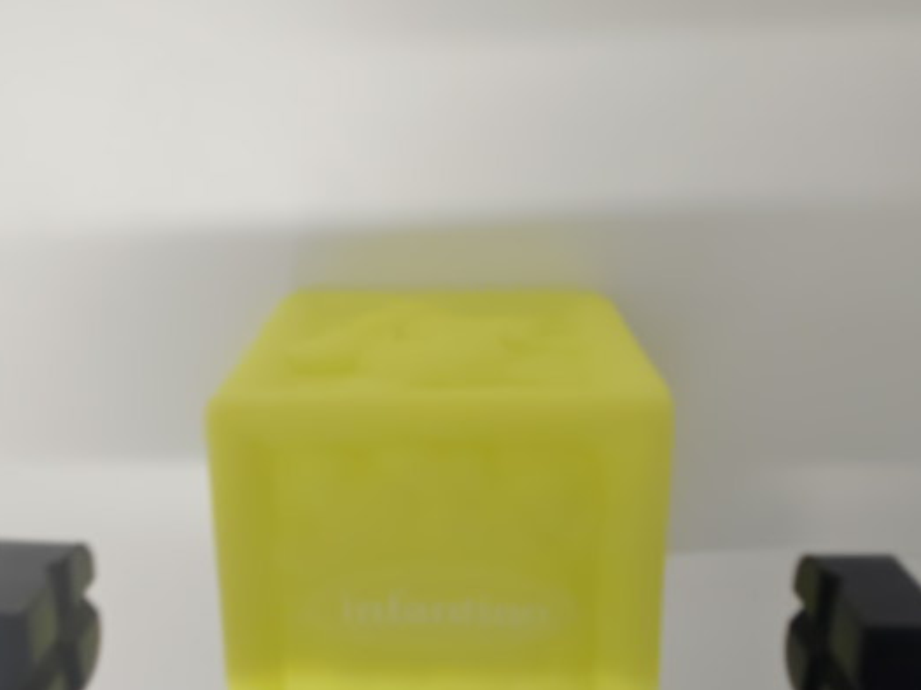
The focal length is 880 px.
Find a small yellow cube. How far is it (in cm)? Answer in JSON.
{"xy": [443, 463], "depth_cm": 10.5}
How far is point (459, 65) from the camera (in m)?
0.135
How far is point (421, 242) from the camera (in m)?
0.143
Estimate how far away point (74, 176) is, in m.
0.142
